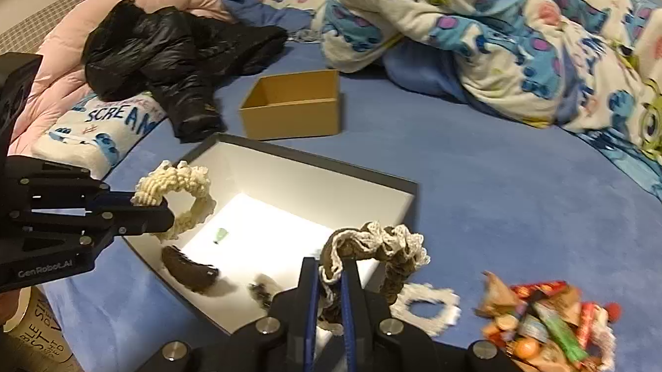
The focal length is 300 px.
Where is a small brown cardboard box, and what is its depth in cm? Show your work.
Pixel: (291, 109)
Opposite edges: (239, 110), (342, 101)
Size in pixels = sqrt((342 - 239)^2 + (110 - 101)^2) = 103 px
Real size ≈ 20.5 cm
Distance = focal length * real size / size in pixels = 300 * 20.5 / 103 = 59.7 cm
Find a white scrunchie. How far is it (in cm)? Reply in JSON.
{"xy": [427, 309], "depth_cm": 29.9}
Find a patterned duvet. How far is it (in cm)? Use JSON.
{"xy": [506, 8], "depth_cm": 48.4}
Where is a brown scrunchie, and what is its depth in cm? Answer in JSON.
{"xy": [383, 250], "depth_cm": 13.1}
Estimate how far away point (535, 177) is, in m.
0.42
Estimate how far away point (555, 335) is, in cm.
20.2
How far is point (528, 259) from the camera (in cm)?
31.8
